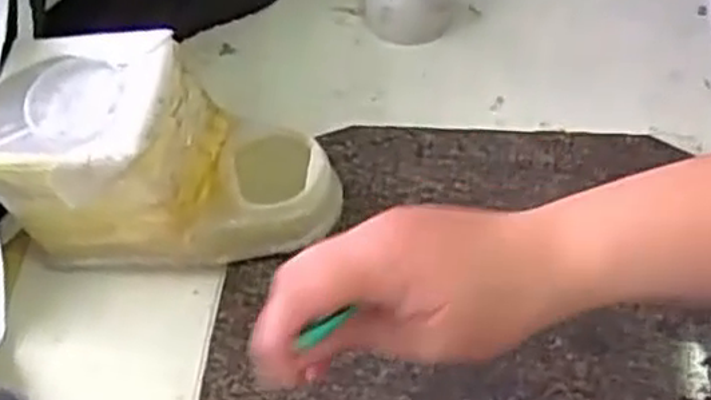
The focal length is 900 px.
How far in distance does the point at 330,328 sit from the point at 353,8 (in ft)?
1.53

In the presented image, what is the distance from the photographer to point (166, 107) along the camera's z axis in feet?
1.82

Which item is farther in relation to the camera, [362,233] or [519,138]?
[519,138]

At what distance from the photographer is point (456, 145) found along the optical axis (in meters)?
0.65

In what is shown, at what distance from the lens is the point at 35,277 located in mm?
638

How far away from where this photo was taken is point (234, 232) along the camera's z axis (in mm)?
591

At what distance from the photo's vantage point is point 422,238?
37.3 centimetres

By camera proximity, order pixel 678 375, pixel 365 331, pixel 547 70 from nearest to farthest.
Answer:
pixel 365 331
pixel 678 375
pixel 547 70

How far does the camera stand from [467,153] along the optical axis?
0.65 metres

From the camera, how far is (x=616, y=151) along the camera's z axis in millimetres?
645

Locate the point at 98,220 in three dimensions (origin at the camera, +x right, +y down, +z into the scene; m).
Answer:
(-0.164, 0.013, 0.581)

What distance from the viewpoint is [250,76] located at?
2.357 feet

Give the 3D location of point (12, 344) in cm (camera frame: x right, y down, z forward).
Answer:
(-22.9, 9.7, 60.7)

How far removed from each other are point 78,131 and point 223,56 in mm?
211

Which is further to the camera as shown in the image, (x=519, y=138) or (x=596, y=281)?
(x=519, y=138)

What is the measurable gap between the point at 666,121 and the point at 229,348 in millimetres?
364

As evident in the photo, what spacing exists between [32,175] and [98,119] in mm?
51

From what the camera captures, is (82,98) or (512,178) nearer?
(82,98)

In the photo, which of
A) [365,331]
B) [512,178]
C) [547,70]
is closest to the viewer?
[365,331]

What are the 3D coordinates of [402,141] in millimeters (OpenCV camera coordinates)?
(35, -43, 661)

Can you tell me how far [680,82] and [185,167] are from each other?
38.4 cm

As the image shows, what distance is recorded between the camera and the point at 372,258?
359 millimetres

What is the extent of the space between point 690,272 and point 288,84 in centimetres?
41.6
